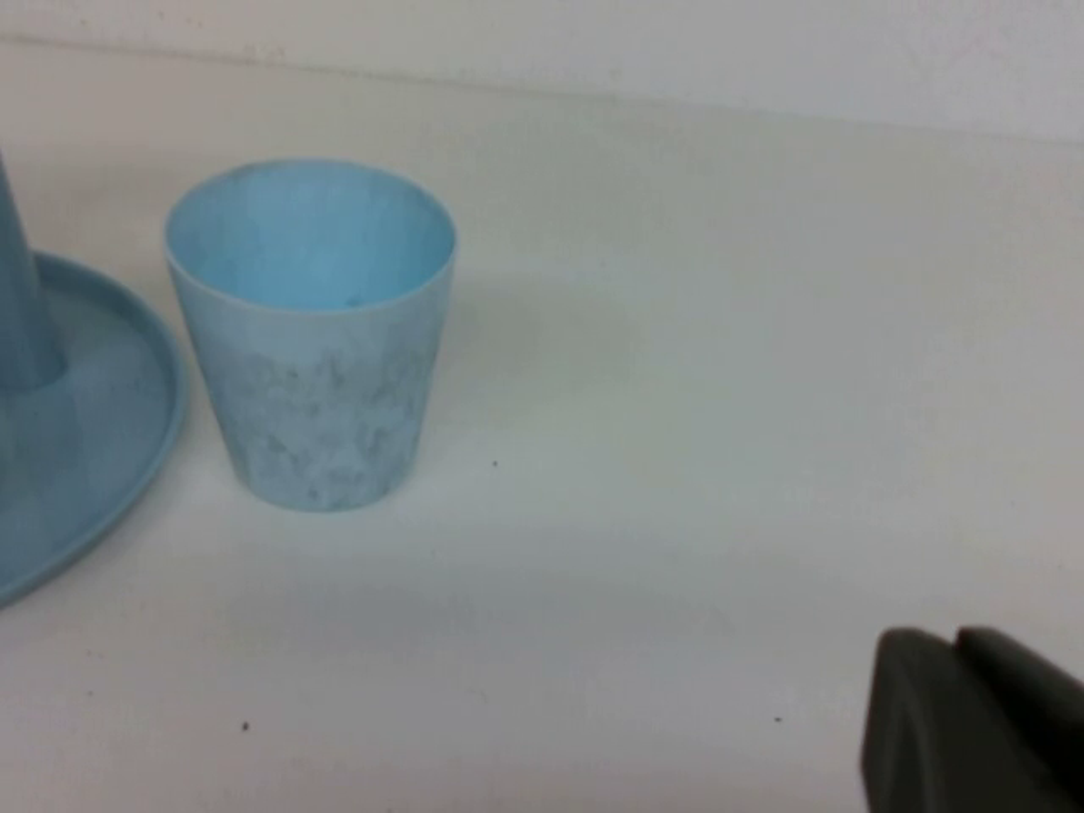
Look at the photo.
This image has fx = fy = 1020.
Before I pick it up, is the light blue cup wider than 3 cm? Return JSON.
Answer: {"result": true}
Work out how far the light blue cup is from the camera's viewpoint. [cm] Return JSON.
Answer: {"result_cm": 25.5}
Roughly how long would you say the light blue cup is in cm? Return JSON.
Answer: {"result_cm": 10.5}
